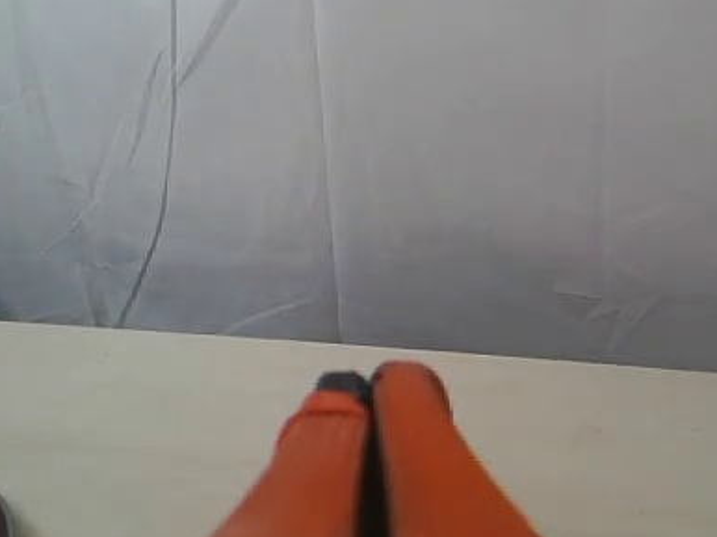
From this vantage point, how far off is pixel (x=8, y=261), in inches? 40.7
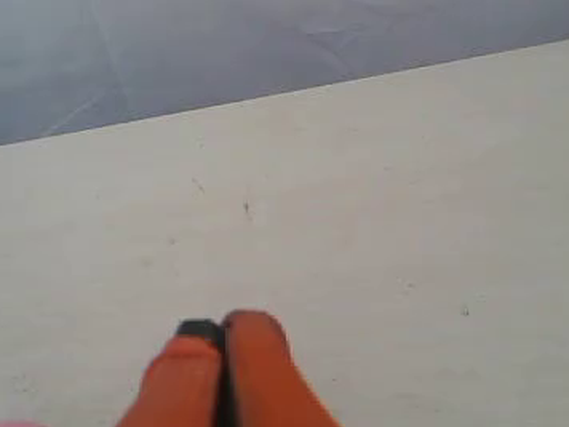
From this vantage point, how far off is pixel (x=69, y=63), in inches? 33.5
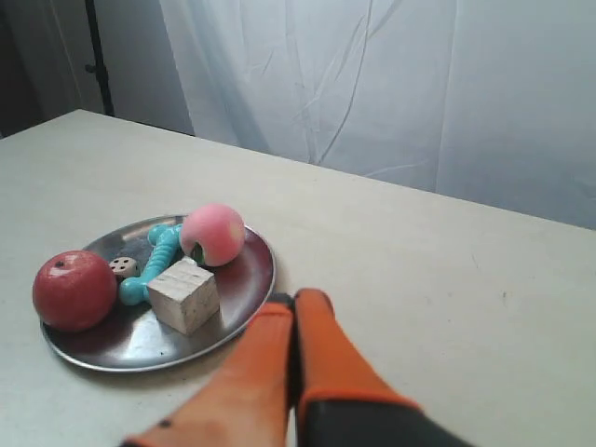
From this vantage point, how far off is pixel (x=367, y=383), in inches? 3.0
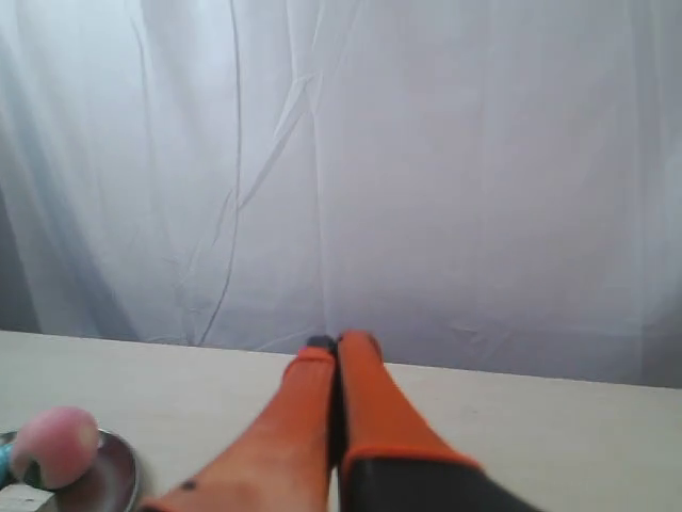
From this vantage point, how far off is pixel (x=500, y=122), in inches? 28.6
